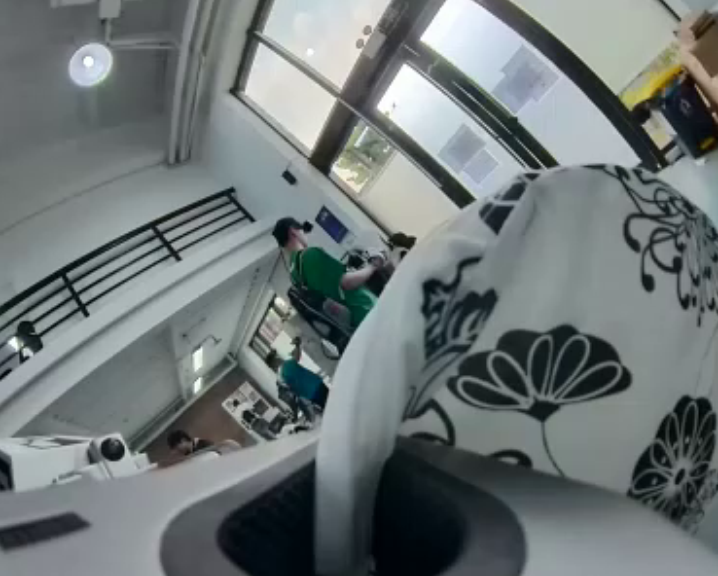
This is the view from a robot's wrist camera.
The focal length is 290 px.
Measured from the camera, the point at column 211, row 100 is 3.6 m away.
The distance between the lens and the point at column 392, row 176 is 3.2 m.
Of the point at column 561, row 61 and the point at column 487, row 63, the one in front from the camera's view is the point at column 561, row 61.
